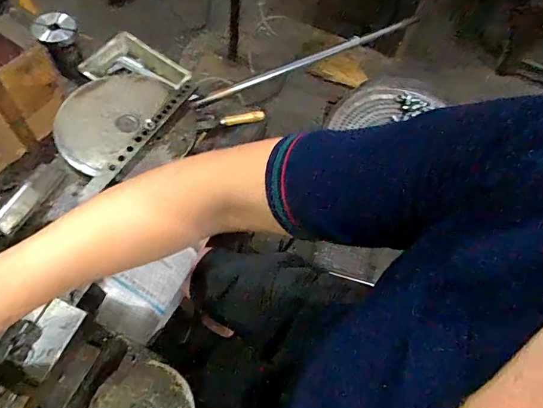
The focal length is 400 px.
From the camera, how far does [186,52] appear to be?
6.398ft

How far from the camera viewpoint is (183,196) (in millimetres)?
290

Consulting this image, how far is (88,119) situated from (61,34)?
250 millimetres

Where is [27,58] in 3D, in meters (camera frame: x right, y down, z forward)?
(-0.359, -0.214, 0.589)

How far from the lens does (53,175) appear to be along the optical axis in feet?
1.785

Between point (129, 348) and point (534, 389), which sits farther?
point (129, 348)

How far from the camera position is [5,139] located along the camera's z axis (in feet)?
2.048

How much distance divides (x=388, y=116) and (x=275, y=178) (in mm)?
695

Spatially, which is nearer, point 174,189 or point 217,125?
point 174,189

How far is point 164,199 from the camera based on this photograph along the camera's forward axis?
0.949ft

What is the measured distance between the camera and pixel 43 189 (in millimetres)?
538

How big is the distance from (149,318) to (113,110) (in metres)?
0.312

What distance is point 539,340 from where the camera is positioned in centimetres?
18.5

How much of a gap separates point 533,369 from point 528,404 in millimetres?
15

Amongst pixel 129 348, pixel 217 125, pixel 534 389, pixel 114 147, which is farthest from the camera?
pixel 217 125

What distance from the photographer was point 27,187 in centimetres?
52.4

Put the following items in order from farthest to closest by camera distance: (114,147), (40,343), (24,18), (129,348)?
(24,18) → (114,147) → (129,348) → (40,343)

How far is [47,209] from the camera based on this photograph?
0.541 m

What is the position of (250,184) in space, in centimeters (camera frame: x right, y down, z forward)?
(-1.5, -1.4, 28.7)

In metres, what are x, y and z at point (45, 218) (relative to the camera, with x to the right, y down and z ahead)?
(-0.304, 0.019, 0.539)

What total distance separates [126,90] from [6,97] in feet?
0.561

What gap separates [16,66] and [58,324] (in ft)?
1.318
